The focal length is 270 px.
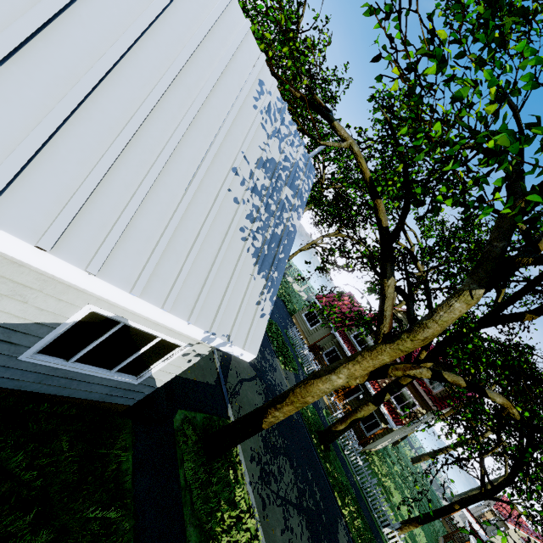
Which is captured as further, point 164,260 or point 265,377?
point 265,377

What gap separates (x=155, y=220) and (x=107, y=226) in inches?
22.9

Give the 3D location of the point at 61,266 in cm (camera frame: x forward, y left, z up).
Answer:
(260, 201, 4)

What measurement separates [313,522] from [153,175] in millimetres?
12533

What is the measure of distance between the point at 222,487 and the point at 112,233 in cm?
724

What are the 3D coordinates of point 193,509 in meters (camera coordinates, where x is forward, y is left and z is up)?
(6.00, 1.71, -5.26)

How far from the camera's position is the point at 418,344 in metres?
5.89

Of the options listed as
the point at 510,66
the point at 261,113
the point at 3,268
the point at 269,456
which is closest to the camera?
the point at 3,268

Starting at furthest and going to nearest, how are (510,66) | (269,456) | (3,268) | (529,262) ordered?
1. (269,456)
2. (529,262)
3. (510,66)
4. (3,268)

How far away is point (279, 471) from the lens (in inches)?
392

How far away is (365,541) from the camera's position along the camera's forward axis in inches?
481

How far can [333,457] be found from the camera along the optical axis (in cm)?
1509

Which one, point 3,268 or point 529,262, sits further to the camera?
point 529,262

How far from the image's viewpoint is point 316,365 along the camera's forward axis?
73.5 ft

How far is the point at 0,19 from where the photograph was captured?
7.06ft

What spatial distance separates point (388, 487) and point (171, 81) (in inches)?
1093

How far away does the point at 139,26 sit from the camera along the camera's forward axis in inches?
119

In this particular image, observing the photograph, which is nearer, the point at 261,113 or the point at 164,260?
the point at 164,260

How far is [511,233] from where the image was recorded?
5922mm

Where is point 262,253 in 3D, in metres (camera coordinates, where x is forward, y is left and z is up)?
(5.16, 0.17, 0.35)

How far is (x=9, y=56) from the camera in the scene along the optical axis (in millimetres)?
2203

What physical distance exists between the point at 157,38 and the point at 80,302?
339cm

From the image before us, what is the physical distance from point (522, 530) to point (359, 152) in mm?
45135
